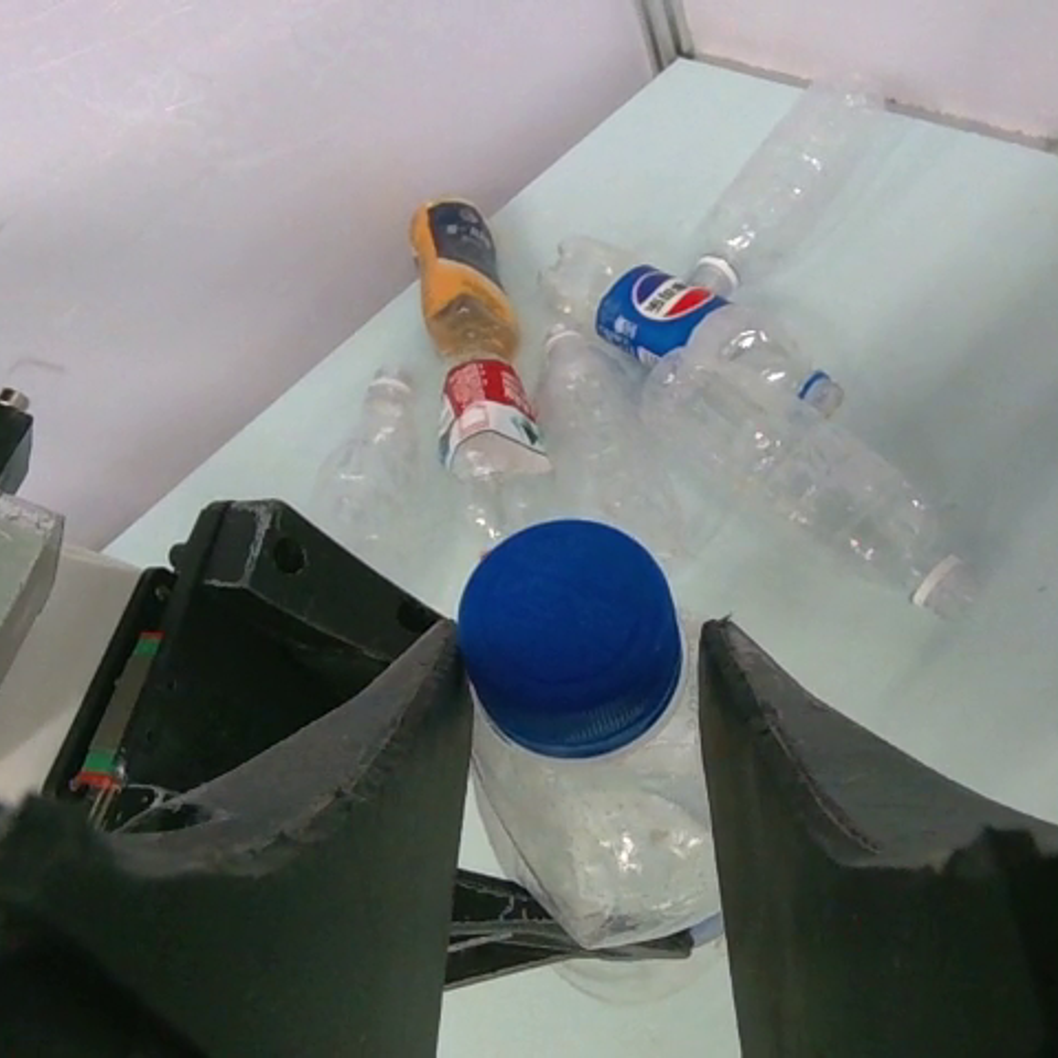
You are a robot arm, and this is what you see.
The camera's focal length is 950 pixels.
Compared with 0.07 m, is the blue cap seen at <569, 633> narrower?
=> yes
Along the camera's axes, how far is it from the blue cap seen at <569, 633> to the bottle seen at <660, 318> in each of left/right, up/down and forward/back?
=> 0.048 m right; 0.147 m up; 0.479 m forward
